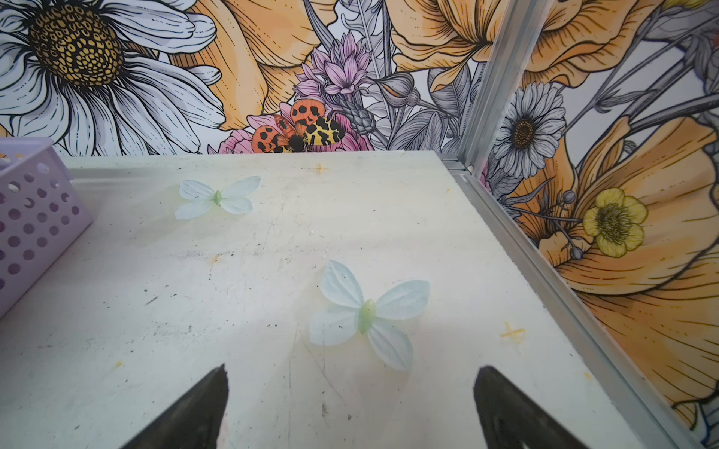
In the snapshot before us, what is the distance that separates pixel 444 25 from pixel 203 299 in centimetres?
43.3

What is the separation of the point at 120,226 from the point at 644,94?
542 millimetres

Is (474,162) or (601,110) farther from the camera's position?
(474,162)

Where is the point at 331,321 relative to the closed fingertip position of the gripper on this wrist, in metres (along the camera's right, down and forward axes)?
(-0.017, 0.015, 0.116)

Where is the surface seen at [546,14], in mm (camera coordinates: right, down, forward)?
(246, -265, 320)

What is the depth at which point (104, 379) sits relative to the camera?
0.577 ft

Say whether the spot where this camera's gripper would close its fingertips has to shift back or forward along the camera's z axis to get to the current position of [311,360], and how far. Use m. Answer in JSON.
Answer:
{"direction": "forward", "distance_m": 0.094}

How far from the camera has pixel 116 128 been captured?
1.235 feet

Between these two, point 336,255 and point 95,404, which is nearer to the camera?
point 95,404

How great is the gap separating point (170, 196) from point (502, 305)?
39.3cm

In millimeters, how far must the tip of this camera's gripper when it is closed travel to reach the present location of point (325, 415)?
93

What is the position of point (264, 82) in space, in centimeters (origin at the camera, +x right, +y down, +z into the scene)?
(-12.7, -20.9, 36.1)

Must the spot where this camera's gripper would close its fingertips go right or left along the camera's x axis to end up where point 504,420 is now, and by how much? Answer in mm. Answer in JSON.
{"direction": "right", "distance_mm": 47}

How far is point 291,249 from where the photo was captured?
264 millimetres

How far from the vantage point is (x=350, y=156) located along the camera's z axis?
410 millimetres

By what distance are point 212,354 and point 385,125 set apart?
38.7 cm

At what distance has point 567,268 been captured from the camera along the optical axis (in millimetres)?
313

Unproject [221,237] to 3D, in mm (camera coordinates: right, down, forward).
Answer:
(-143, -1, 274)

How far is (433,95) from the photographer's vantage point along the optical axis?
406 mm

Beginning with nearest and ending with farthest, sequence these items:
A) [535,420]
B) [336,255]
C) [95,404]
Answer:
[535,420] < [95,404] < [336,255]

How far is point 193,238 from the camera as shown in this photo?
0.272 meters

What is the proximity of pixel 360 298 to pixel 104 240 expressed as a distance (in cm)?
27.7

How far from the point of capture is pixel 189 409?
2.82 inches

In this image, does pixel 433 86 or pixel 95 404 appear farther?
pixel 433 86

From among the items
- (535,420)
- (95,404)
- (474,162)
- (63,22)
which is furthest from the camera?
(474,162)

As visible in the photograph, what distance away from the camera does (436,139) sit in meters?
0.457

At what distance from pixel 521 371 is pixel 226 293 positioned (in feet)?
0.819
